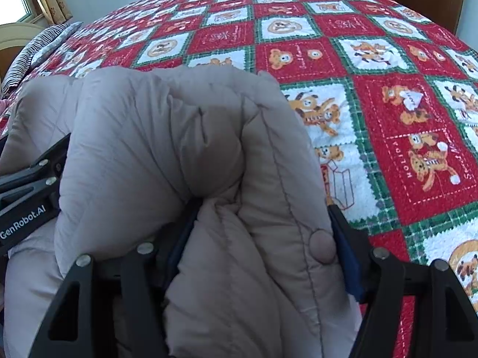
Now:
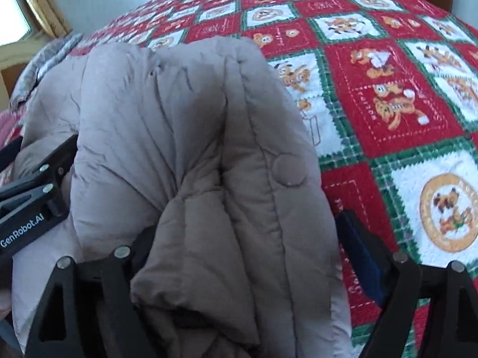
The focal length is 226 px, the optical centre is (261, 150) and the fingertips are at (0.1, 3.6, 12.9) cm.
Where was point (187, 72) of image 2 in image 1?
[202, 117]
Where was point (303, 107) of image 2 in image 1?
[334, 156]
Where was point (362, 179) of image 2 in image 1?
[395, 249]
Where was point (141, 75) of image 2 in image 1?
[148, 102]
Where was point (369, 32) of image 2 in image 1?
[399, 64]
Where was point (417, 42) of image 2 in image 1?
[445, 81]
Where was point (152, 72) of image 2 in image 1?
[160, 104]
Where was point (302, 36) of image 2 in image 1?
[326, 60]
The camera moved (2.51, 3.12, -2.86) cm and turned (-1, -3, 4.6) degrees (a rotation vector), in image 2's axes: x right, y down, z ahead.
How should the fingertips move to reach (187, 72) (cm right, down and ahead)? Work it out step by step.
Same point in image 1: (202, 117)
Lens distortion: too large to triangulate
Estimated depth ≈ 11.6 cm
Right of the camera ≈ -4.1 cm
Down from the camera ≈ -4.4 cm
From the fingertips = (right, down, depth) - fingertips = (-4.1, -4.4, 11.6) - (0.1, 3.6, 12.9) = (-4.2, -8.0, -1.3) cm
Between the fingers? no
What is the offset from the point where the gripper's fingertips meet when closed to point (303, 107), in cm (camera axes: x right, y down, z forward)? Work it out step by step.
Same point in image 1: (334, 156)
Lens distortion: small
With the camera's turn undone = (334, 156) rotated by (1, 3, -4.6) degrees = (347, 146)
Parallax in x = 347 - 303 = 44 px
Pixels from centre = 347 - 261 = 86 px
Depth = (focal length × move right - pixels from centre × move ahead) / parallax = (226 × 2.51 - 86 × (-2.86)) / 44 = (567.26 - (-245.96)) / 44 = 813.22 / 44 = 18.5 cm
Right of the camera = (x - centre x) × depth / focal length = (303 - 261) × 18.5 / 226 = 3.4 cm
Down from the camera = (y - centre y) × depth / focal length = (107 - 150) × 18.5 / 226 = -3.5 cm
From the fingertips = (right, down, depth) - fingertips = (3.4, -3.5, 18.5) - (0.1, 3.6, 12.9) = (3.3, -7.1, 5.6) cm
Between the fingers? no
